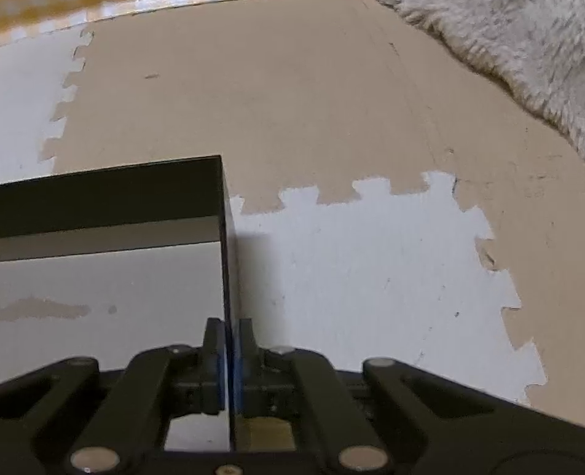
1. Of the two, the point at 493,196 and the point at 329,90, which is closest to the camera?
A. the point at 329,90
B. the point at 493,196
B.
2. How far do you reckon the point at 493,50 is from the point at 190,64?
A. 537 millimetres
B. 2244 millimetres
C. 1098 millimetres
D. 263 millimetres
D.
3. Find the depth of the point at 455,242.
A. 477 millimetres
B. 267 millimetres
B.
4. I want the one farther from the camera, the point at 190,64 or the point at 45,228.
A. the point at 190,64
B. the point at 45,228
A.
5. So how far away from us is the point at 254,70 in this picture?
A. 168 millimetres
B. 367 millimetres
B.
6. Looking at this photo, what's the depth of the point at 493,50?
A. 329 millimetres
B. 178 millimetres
A.
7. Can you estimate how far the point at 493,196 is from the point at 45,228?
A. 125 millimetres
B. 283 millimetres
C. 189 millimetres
B.
